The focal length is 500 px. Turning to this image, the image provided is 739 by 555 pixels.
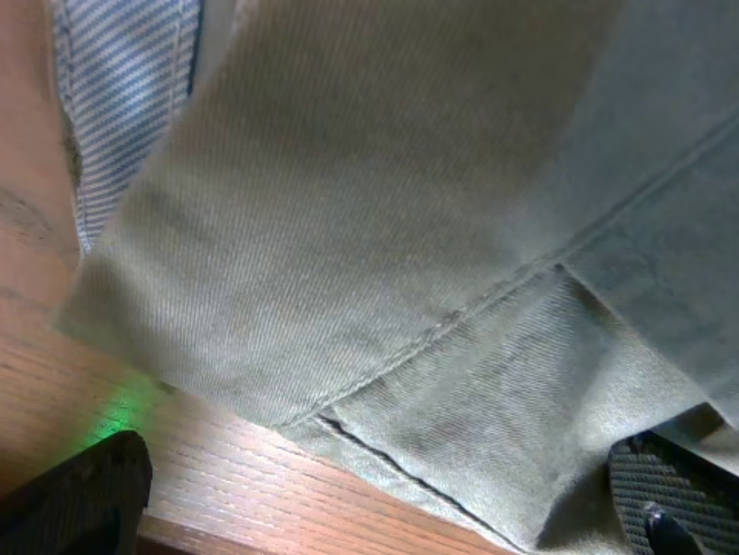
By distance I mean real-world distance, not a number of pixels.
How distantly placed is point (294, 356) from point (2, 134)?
5.2 centimetres

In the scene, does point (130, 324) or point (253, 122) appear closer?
point (253, 122)

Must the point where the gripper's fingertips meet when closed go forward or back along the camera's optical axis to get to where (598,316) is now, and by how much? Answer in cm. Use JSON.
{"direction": "back", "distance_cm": 1.9}

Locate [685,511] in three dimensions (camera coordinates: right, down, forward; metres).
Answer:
(0.047, 0.035, 0.073)

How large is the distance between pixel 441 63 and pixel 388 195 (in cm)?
1.8

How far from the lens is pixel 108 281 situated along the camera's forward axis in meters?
0.08

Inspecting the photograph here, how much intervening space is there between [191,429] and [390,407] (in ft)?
0.16

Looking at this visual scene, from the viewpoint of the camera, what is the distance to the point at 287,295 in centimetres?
7.7

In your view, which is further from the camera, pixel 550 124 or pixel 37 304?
pixel 37 304

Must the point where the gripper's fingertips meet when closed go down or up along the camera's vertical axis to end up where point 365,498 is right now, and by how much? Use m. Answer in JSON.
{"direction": "down", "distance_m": 0.022}

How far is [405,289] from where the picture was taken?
0.249ft

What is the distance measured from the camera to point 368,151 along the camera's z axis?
0.203 ft

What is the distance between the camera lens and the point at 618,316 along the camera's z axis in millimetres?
76

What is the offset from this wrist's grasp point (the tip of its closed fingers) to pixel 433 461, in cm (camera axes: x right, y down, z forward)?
(1.1, 0.2, 0.3)

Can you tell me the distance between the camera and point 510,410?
9.0 centimetres

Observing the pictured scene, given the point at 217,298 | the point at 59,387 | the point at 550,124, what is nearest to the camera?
the point at 550,124

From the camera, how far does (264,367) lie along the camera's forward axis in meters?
0.09

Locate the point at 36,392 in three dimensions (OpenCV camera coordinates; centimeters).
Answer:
(-7.2, 2.5, 10.9)

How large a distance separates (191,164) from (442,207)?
1.30 inches

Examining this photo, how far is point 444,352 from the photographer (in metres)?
0.08

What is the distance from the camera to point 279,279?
75 mm

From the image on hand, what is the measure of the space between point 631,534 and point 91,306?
0.332ft

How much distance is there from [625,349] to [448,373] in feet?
0.09

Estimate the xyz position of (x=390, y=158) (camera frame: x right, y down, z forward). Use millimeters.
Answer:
(3, -15, 62)

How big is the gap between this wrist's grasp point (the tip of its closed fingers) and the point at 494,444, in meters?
0.02

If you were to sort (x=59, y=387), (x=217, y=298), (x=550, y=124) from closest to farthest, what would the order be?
(x=550, y=124) → (x=217, y=298) → (x=59, y=387)
